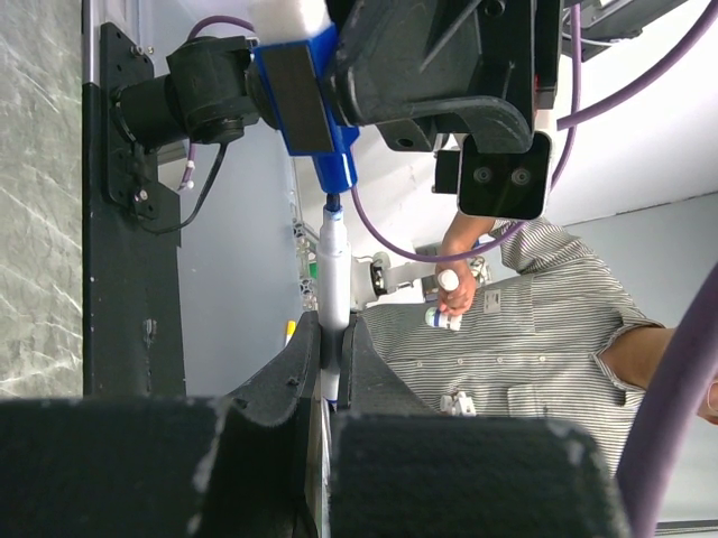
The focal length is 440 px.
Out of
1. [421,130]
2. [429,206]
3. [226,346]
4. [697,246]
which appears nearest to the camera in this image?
[421,130]

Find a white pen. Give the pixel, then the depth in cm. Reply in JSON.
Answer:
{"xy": [333, 275], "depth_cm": 11.6}

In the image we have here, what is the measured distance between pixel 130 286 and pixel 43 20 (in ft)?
0.79

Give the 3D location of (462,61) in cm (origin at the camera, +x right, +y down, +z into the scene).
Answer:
(3.1, -6.2, 12.8)

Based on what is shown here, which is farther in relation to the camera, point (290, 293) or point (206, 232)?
point (290, 293)

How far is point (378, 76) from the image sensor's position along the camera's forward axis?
0.281 feet

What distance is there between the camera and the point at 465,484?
0.099 feet

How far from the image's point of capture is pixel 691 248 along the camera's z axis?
7.615 ft

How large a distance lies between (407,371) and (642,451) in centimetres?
100.0

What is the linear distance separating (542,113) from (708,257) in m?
2.75

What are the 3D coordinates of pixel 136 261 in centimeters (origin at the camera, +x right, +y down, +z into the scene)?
(-21.4, -1.0, 42.3)

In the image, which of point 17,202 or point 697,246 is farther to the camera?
point 697,246

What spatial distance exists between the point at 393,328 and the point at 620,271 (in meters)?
1.88

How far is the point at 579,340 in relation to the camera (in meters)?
1.00

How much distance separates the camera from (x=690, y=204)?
238.2 cm

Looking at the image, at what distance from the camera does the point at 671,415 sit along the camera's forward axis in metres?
0.07

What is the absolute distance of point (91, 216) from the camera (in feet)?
1.25

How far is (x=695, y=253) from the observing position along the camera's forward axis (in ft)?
7.58
